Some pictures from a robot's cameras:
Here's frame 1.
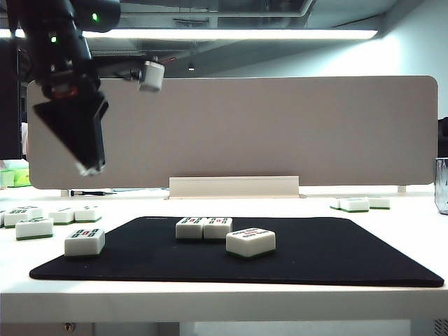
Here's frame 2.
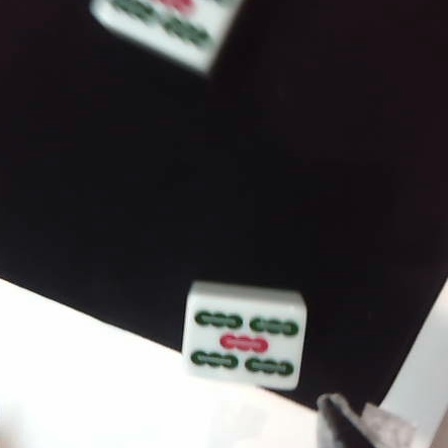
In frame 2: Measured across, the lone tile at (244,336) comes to 0.044 metres.
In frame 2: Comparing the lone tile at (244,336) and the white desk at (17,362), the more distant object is the white desk.
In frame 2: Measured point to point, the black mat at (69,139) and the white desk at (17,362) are 0.103 metres apart.
